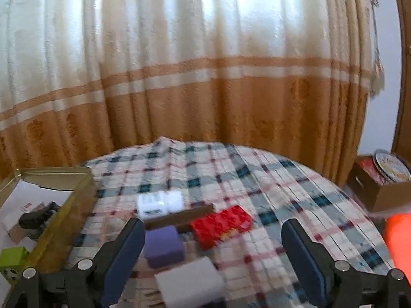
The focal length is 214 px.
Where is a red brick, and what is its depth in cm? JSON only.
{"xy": [222, 224], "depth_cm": 22.1}
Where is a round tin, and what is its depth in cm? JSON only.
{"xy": [388, 175], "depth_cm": 69.6}
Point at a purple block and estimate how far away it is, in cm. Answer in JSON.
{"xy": [163, 246], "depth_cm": 19.9}
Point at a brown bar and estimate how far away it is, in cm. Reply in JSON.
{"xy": [179, 220], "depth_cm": 23.7}
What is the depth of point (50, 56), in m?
0.435
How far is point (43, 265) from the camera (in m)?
0.146
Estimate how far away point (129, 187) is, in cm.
33.1
